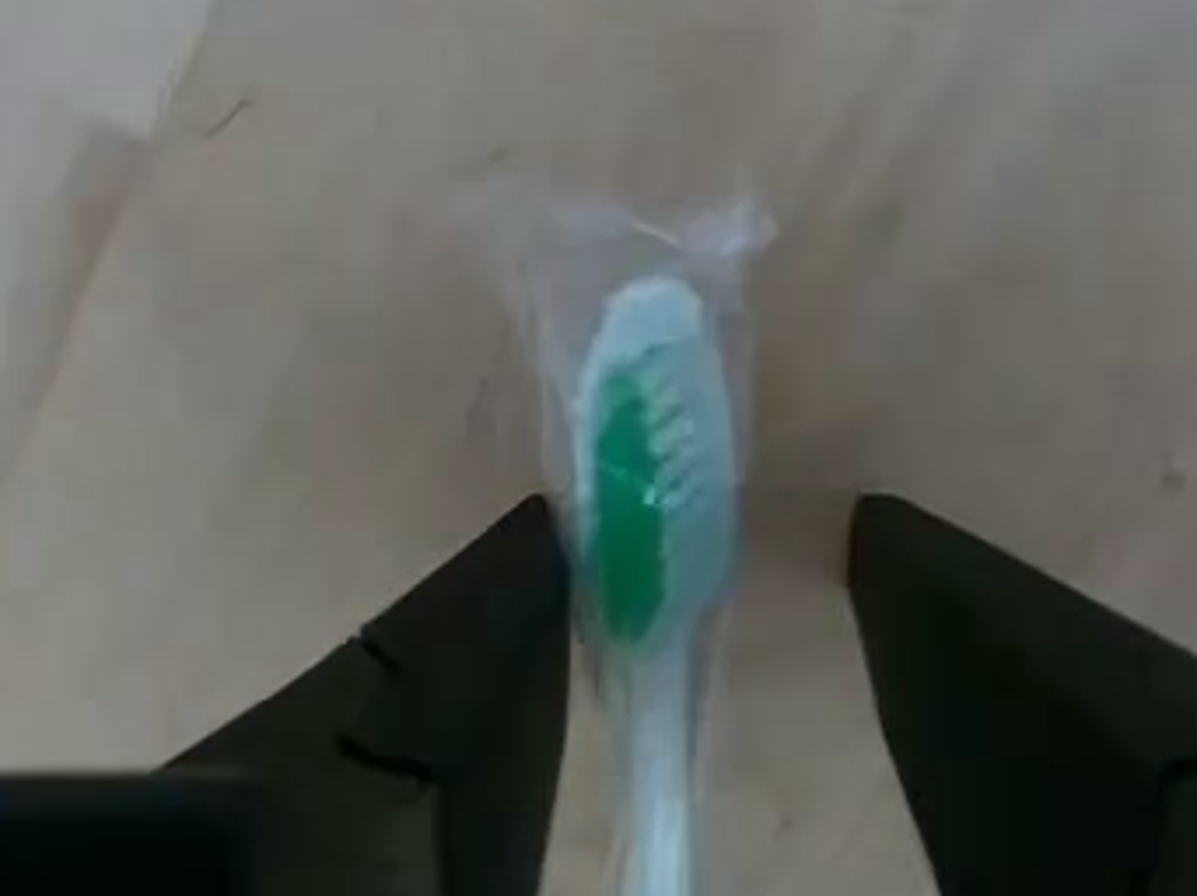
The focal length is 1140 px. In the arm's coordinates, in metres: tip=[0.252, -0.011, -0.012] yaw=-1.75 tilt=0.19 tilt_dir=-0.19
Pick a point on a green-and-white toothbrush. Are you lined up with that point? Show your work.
Green-and-white toothbrush: at (635, 481)
Spot straight below the gripper: (712, 530)
Offset right in the image ≈ -0.008 m
Offset up in the image ≈ 0.009 m
Image right, in the arm's axes = (cos(yaw), sin(yaw)) = (cos(-1.75), sin(-1.75)) = (-0.178, -0.984)
Image up, in the arm's axes = (-sin(yaw), cos(yaw)) = (0.984, -0.178)
Move = offset right · image right + offset up · image up = -0.008 · (-0.178, -0.984) + 0.009 · (0.984, -0.178) = (0.010, 0.006) m
Target = tip + move = (0.252, -0.011) + (0.010, 0.006) = (0.262, -0.005) m
Distance to move = √(0.010² + 0.006²) = 0.012 m
Lined up (within 0.02 m)? 0.012 < 0.02, so yes
